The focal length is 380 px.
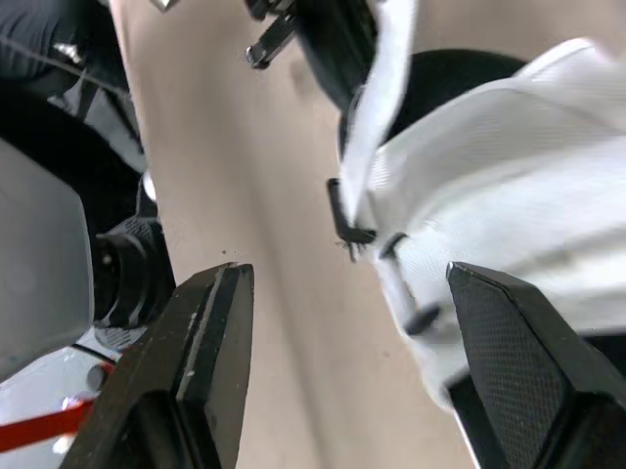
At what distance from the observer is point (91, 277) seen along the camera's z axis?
257mm

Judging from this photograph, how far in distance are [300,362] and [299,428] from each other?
3.1 cm

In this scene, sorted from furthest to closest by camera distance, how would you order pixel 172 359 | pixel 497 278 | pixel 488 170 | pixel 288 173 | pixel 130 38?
pixel 130 38
pixel 288 173
pixel 488 170
pixel 497 278
pixel 172 359

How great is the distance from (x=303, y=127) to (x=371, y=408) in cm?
14.9

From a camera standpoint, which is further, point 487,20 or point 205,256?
point 205,256

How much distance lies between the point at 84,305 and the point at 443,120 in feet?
0.791

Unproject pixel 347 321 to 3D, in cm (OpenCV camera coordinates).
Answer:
(1.7, 4.2, 18.2)

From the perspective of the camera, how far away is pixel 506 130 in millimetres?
128

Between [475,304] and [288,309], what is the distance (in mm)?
122

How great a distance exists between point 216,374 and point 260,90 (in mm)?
204

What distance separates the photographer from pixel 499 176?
0.423 feet

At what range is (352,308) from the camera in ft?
0.599

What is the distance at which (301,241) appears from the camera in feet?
0.663

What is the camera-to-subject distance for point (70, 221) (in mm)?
260

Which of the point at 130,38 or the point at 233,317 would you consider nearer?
the point at 233,317

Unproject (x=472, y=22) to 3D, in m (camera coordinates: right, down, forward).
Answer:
(0.077, -0.101, 0.180)

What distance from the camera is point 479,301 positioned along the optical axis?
0.088 meters

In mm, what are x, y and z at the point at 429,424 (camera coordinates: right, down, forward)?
(49, 80, 158)

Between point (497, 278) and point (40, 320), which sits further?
point (40, 320)

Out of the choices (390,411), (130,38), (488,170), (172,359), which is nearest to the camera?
(172,359)

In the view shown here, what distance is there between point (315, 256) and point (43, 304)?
167 mm

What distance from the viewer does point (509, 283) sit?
7.9 cm

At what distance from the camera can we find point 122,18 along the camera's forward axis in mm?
307
